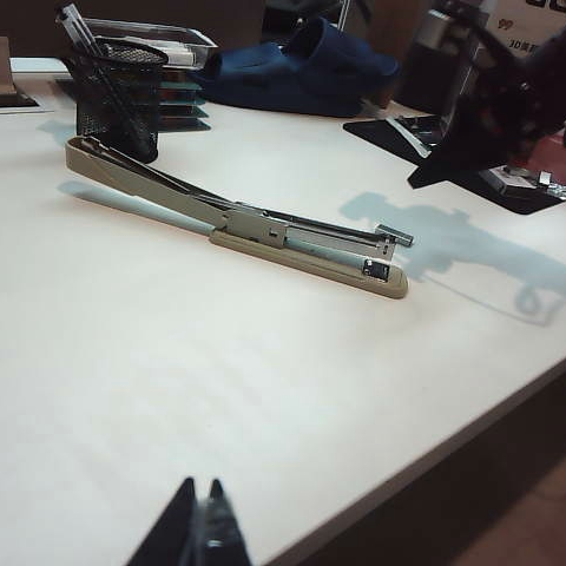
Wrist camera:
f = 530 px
<question>how far sideways is the stapler near [341, 254] from the tool tip
a: left: 7.7 cm b: right: 7.7 cm</question>
<answer>b</answer>
<question>Is the stapler near [341, 254] still farther away than 20 cm along the line the tool tip is pointing?
a: Yes b: No</question>
<answer>a</answer>
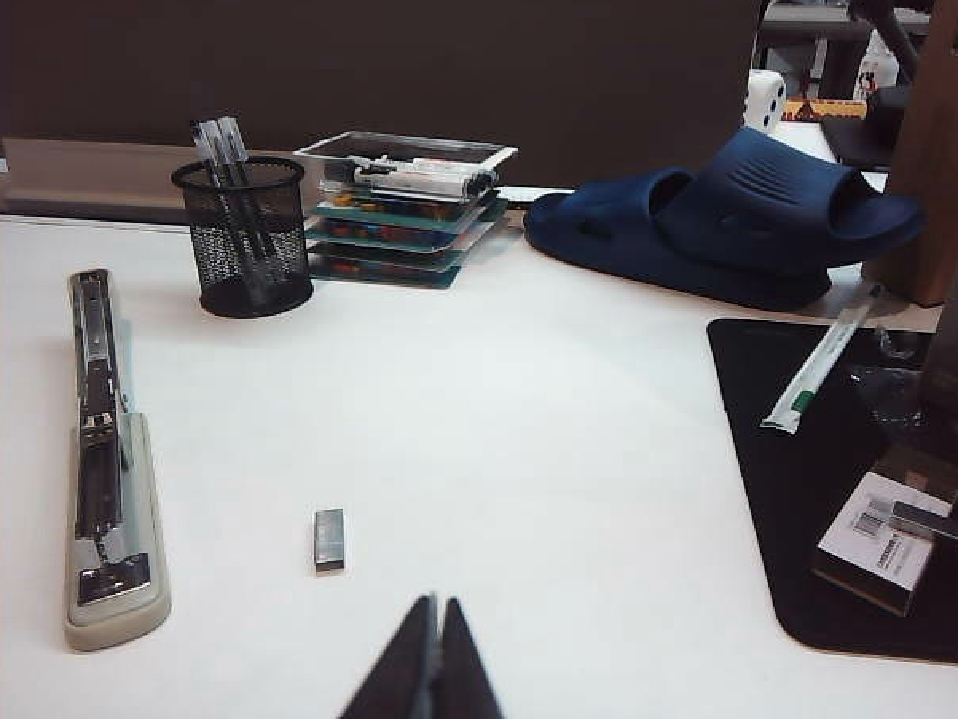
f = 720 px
<question>how far sideways is the stapler near [118, 587] from the tool tip
a: left: 14.9 cm b: right: 14.9 cm</question>
<answer>a</answer>
<question>Is the stapler near [118, 587] still farther away than 21 cm along the line the tool tip is pointing?
a: No b: Yes</question>
<answer>a</answer>
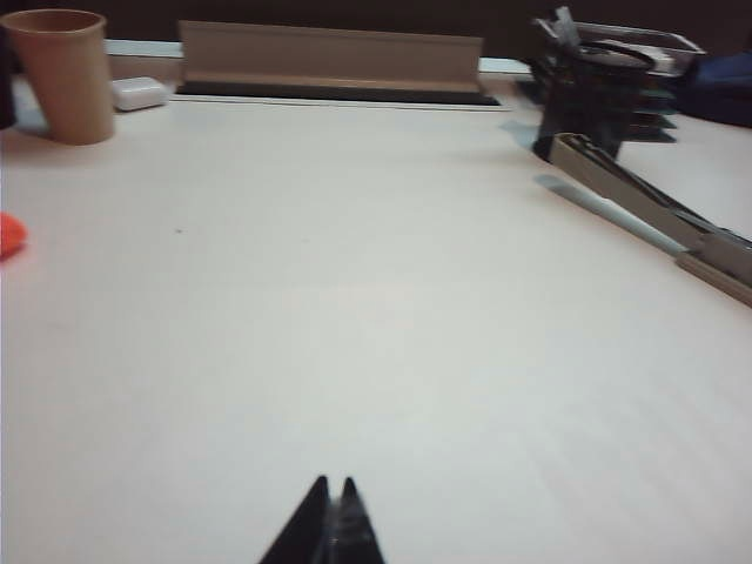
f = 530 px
<question>how far sideways is the stapler near [717, 255] from the tool tip
a: right: 23.9 cm b: left: 23.9 cm</question>
<answer>a</answer>
<question>Is the stapler near [717, 255] still farther away than 45 cm along the line the tool tip is pointing?
a: No b: Yes</question>
<answer>a</answer>
